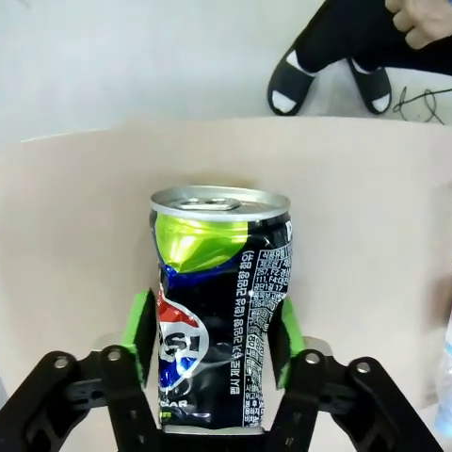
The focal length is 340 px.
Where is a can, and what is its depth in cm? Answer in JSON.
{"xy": [222, 237], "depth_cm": 11.0}
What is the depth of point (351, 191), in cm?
15.3
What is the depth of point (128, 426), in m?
0.078
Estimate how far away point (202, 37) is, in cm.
80.8
